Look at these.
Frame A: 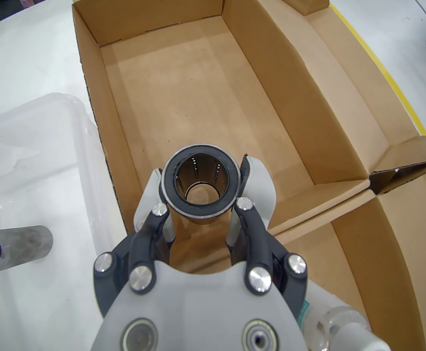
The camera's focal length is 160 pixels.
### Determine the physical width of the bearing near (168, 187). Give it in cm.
5.2 cm

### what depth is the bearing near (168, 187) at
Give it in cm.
10.5 cm

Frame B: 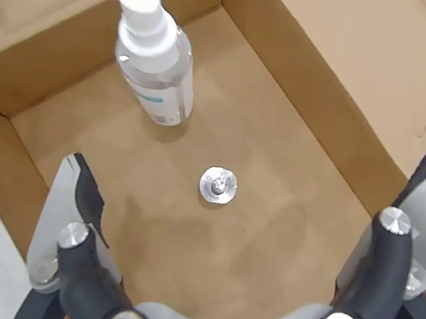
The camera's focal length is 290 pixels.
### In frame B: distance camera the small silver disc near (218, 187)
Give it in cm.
23.3 cm

